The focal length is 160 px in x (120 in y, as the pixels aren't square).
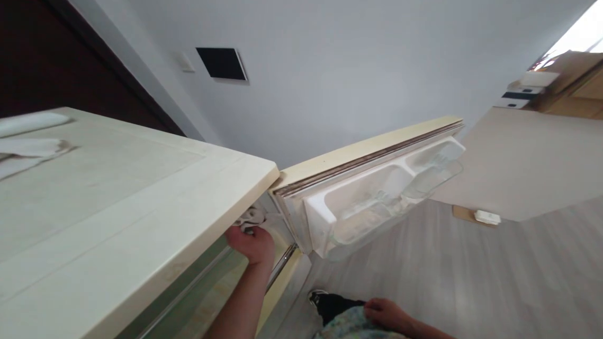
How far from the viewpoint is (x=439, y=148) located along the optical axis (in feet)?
1.331

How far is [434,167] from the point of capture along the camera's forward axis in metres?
0.443

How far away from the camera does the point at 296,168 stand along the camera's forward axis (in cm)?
25.2

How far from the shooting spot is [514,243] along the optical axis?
1323 millimetres

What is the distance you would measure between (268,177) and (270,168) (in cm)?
1.5

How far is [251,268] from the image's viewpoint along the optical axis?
0.306m

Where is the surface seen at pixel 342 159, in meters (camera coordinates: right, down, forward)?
(0.069, -0.022, 0.267)

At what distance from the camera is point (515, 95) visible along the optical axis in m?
0.758

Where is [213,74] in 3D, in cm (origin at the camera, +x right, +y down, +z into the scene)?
(-39.1, -57.9, 83.5)

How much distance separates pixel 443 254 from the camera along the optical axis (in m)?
1.294

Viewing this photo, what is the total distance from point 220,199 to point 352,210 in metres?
0.322

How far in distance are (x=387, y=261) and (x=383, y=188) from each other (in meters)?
1.456

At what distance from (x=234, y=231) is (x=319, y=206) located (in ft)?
0.607

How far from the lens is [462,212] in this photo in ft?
5.309

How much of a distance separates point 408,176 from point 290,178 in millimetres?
241

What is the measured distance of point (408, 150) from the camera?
30.6cm

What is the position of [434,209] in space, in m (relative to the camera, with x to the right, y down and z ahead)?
(1.530, 0.613, 1.685)

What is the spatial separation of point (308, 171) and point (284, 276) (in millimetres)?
632
